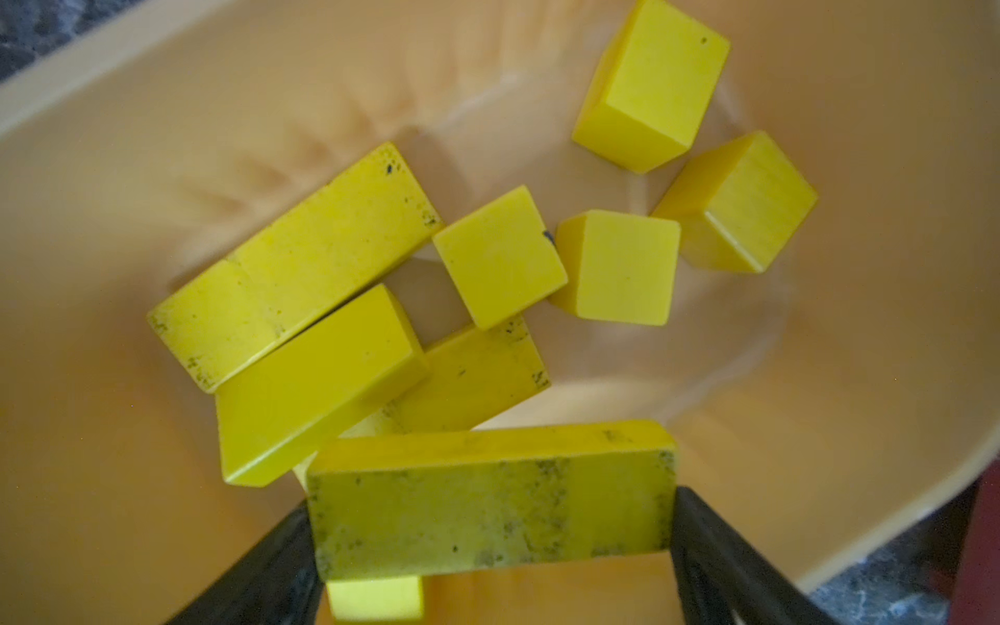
**Question:** Left/right offset of the long yellow bar @ (x=422, y=504) with respect to the end effector? Answer in cm. Tell me briefly.
**Answer:** Approximately 1.8 centimetres to the left.

**Question:** The yellow block @ (x=328, y=248) sits on which side of the fingers, left or right? Tell me briefly.
**Answer:** Should be left.

**Question:** What's the vertical misalignment between the gripper heading and the long yellow bar @ (x=422, y=504), seen in the wrist cam? Answer in cm. Tell me briefly.
**Answer:** Approximately 1.6 centimetres up.

**Question:** Along the gripper's forward direction, how far do the fingertips have left to the yellow block @ (x=328, y=248)? Answer in cm. Tell me briefly.
**Answer:** Around 4.3 centimetres forward.

**Question:** Depth of the long yellow bar @ (x=422, y=504) from the viewer? Answer in cm. Tell me briefly.
**Answer:** About 7.9 centimetres from the camera.

